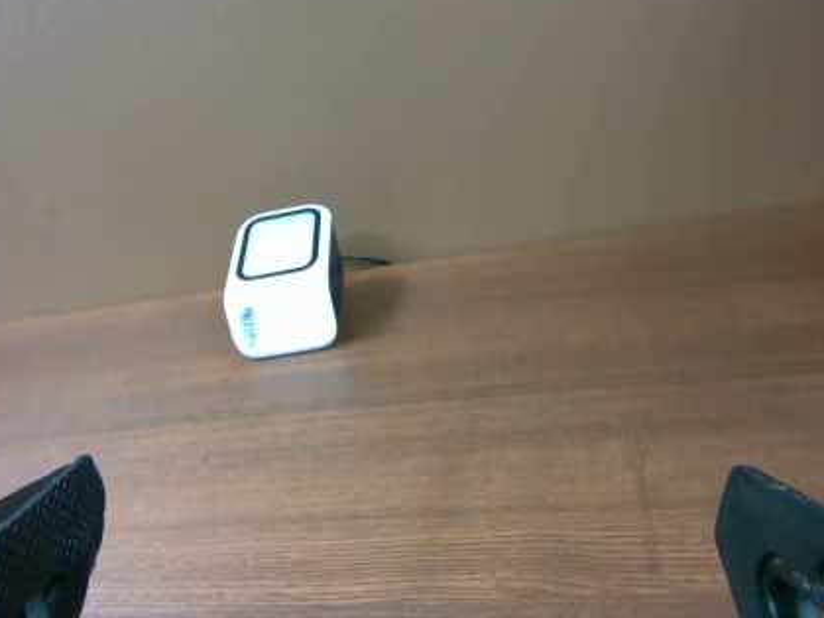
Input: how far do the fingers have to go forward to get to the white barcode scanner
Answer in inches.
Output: 15 in.
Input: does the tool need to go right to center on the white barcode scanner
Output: No.
